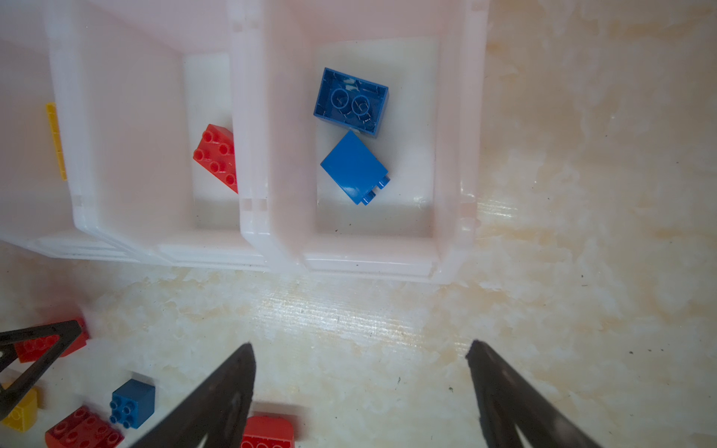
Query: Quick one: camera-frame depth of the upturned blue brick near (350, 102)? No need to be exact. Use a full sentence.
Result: The upturned blue brick near (350, 102) lies at roughly 184 mm from the camera.
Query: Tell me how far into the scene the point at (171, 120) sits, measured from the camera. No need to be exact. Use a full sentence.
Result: The point at (171, 120) is at a depth of 212 mm.
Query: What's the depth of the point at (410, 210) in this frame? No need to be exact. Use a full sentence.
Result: The estimated depth of the point at (410, 210) from the camera is 207 mm.
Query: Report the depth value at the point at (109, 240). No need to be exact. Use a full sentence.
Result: The distance from the camera to the point at (109, 240) is 175 mm.
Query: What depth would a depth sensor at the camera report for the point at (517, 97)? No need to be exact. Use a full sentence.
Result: The z-distance from the camera to the point at (517, 97) is 186 mm.
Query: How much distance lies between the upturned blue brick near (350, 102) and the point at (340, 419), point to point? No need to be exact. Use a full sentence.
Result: The direct distance between the upturned blue brick near (350, 102) and the point at (340, 419) works out to 272 mm.
